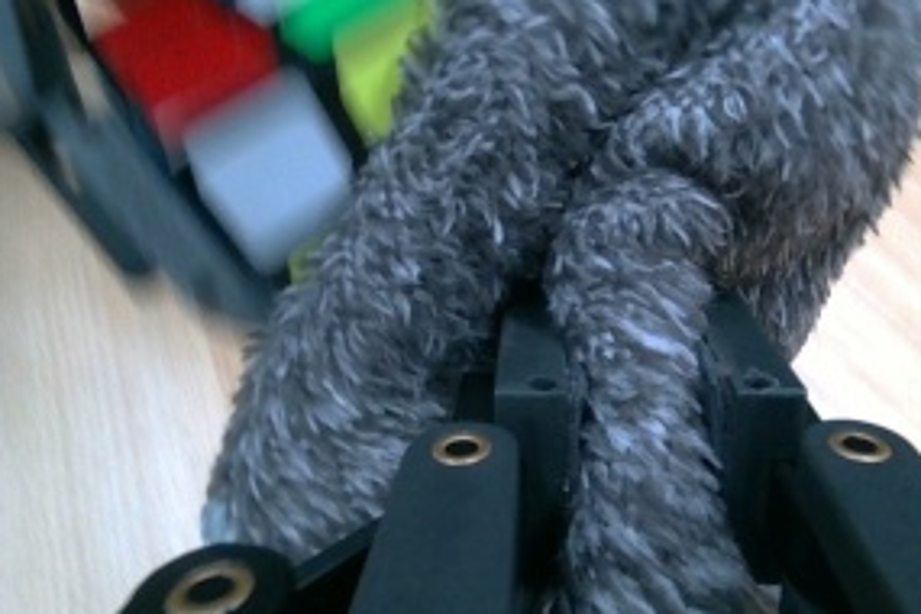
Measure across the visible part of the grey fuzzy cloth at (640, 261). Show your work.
Real size ~ 7.2 cm
Endpoints: (354, 191), (821, 306)
Size in pixels = sqrt((821 - 354)**2 + (306 - 191)**2) = 481 px
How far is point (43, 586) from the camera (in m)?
0.170
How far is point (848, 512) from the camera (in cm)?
6.0
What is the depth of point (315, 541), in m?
0.083
